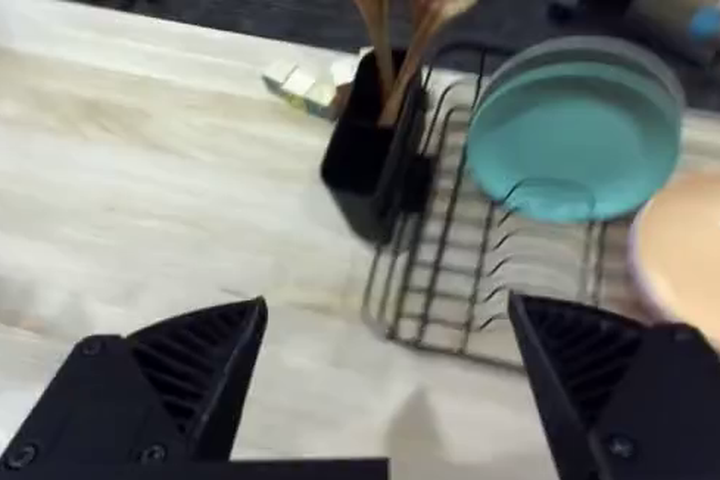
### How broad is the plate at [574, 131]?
approx. 6.8 inches

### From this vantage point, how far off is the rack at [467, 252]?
approx. 21.2 inches

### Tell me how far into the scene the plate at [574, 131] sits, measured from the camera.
approx. 18.6 inches

